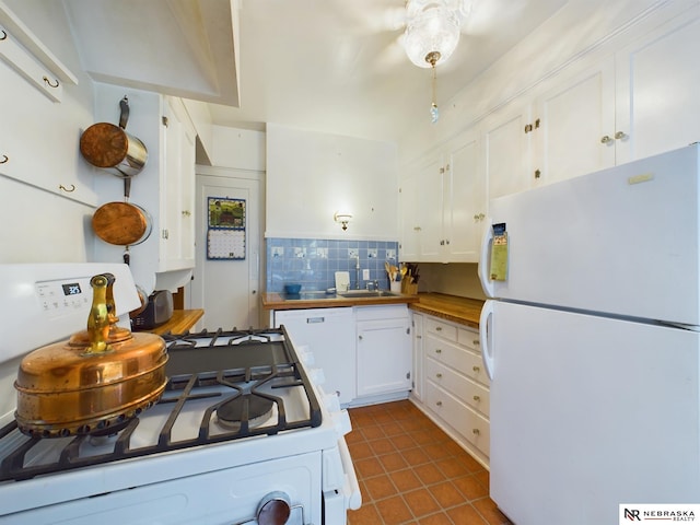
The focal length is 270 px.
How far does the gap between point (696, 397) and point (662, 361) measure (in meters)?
0.09

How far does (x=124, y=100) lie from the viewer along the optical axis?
1.20 meters

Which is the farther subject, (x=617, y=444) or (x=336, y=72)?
(x=336, y=72)

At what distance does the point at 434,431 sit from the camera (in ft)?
6.47

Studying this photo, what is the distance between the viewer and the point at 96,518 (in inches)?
16.1

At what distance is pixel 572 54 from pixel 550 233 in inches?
39.8

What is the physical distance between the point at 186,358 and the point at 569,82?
2068 mm

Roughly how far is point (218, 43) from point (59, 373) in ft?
3.78

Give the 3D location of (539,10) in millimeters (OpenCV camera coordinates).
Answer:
(964, -1280, 1388)

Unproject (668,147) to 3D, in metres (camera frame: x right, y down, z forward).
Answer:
(1.19, -0.43, 1.02)

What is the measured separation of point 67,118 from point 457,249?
2199mm

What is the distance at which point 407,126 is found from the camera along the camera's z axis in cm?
269

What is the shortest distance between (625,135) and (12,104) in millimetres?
2119

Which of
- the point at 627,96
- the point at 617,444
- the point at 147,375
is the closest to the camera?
the point at 147,375

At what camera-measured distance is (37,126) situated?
0.84 metres

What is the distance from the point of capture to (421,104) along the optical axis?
2.30 m

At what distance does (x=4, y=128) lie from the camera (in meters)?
0.73

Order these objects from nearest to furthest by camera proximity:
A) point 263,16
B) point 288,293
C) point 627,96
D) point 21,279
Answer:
point 21,279, point 627,96, point 263,16, point 288,293

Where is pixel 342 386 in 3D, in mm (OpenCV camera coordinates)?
(-58, 1009, 2221)

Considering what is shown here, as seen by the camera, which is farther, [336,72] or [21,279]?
[336,72]

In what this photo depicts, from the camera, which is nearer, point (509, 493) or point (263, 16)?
point (509, 493)

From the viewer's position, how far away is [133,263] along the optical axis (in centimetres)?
123

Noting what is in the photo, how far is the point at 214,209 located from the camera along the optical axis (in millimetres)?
2689
